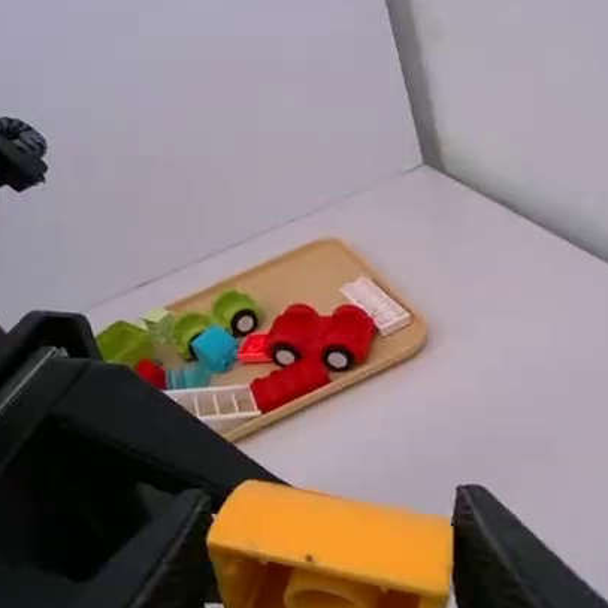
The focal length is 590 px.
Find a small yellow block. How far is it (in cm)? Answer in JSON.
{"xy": [332, 529], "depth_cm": 8.1}
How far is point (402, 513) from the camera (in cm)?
8.3
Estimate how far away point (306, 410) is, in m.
0.488
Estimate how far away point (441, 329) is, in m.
0.526
